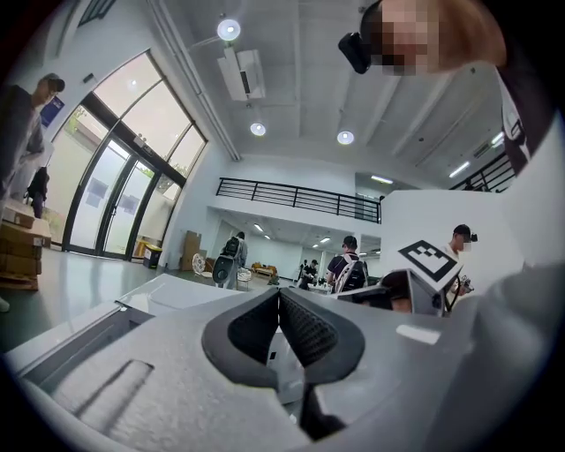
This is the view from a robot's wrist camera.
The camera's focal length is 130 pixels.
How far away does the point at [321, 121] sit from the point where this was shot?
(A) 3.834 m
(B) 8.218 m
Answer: A
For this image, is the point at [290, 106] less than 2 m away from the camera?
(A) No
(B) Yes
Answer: A
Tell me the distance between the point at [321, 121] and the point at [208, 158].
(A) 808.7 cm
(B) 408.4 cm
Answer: B
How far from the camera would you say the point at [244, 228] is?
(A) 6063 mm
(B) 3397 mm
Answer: A
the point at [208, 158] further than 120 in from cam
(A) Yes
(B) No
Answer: A
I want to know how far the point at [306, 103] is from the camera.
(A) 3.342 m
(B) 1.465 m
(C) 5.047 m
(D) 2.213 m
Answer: A
